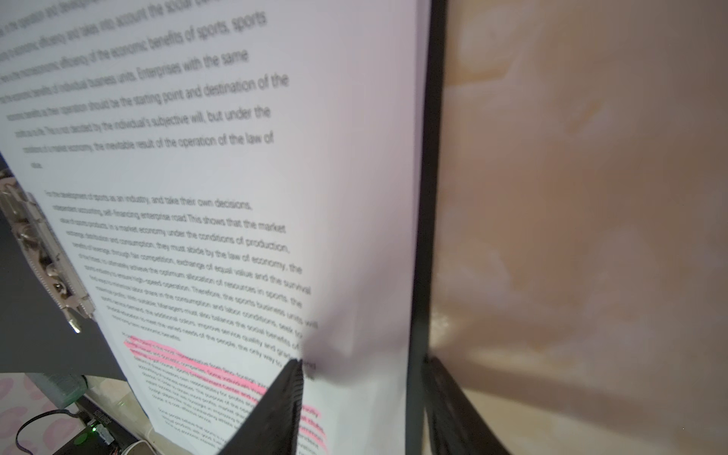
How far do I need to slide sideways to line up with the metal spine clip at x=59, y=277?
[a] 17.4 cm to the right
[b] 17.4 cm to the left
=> b
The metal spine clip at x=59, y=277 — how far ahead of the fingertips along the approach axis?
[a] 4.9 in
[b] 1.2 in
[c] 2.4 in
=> c
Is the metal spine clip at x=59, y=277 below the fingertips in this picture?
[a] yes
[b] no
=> b
